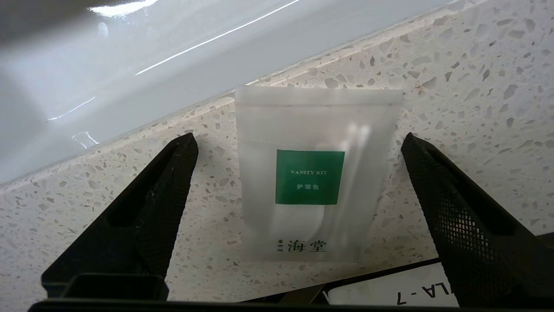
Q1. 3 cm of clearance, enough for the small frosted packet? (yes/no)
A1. no

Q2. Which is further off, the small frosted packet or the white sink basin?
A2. white sink basin

